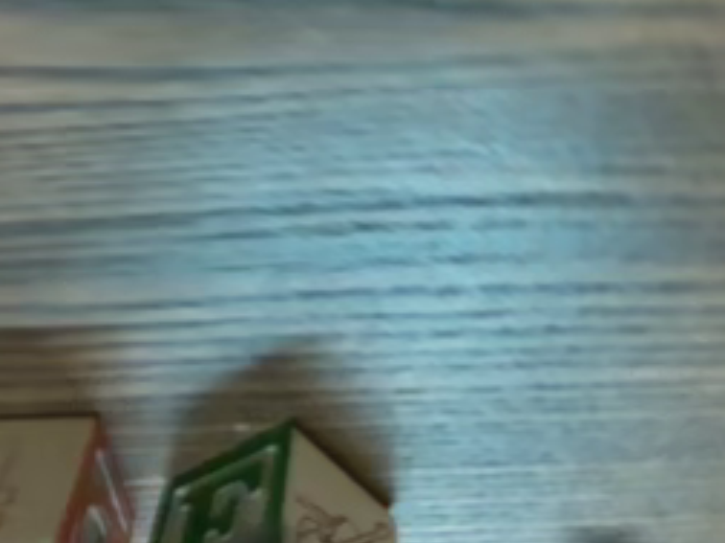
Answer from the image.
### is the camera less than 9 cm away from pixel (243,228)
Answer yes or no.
no

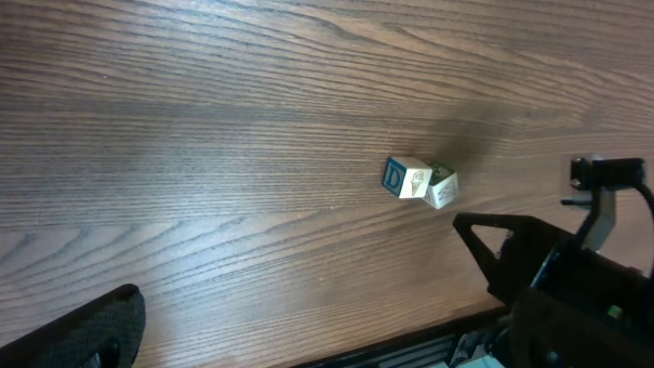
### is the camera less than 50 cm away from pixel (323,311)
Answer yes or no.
yes

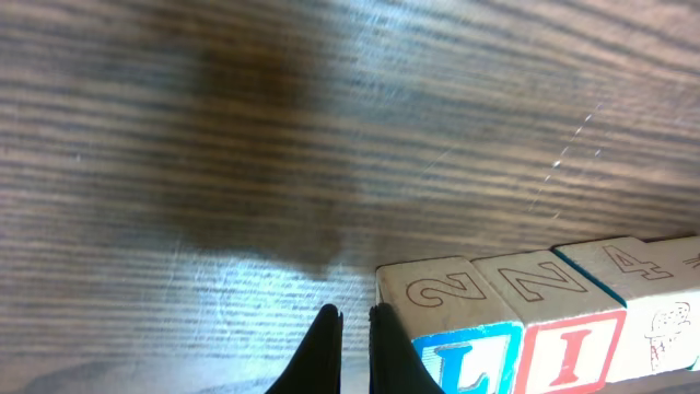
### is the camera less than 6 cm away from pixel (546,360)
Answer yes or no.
no

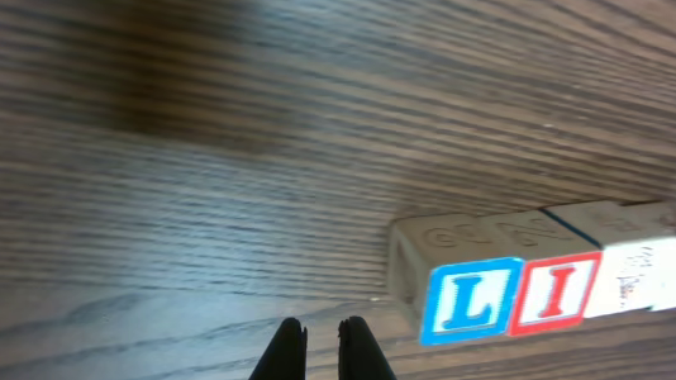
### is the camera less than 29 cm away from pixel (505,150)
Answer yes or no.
yes

